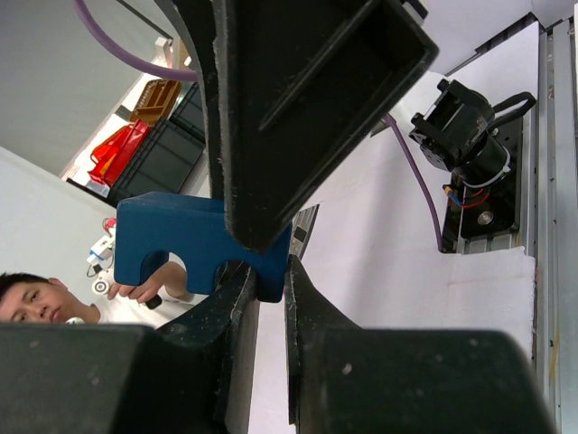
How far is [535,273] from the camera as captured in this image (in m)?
0.366

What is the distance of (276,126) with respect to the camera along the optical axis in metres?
0.105

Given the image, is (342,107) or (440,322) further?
(440,322)

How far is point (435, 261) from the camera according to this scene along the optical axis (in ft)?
1.595

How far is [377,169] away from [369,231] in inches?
6.51

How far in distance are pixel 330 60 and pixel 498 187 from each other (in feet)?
1.424

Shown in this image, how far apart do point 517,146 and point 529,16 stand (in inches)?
11.35

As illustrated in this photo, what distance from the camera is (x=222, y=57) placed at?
0.097 metres

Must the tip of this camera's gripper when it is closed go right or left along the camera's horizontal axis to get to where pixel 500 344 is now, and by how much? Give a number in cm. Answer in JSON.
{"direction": "right", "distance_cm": 2.6}

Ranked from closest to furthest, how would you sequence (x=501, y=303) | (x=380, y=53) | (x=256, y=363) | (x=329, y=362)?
(x=329, y=362), (x=380, y=53), (x=501, y=303), (x=256, y=363)

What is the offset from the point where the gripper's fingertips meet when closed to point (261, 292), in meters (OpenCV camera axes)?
(-0.004, 0.009, -0.022)

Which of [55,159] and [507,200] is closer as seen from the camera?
[507,200]

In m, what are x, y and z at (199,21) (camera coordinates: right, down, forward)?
(-0.039, -0.086, 0.150)

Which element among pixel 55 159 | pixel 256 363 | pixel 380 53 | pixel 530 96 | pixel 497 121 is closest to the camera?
pixel 380 53

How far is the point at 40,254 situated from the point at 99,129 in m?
0.946

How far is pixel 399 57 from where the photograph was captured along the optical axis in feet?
0.345

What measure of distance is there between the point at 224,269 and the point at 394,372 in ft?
0.343

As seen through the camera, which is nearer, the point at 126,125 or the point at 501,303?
the point at 501,303

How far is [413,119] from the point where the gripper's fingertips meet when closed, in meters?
0.330

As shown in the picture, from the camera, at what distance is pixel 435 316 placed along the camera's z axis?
1.436 ft

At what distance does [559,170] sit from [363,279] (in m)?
0.310

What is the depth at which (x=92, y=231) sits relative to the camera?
220.1cm

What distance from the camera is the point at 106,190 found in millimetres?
2263

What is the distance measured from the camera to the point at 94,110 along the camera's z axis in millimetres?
2485

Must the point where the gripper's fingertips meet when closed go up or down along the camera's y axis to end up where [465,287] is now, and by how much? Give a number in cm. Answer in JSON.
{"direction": "down", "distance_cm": 6.2}

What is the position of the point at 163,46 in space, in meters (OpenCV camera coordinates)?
(-0.922, -1.290, 2.577)

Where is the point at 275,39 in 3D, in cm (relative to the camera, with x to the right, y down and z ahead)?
(-0.4, -5.2, 9.9)
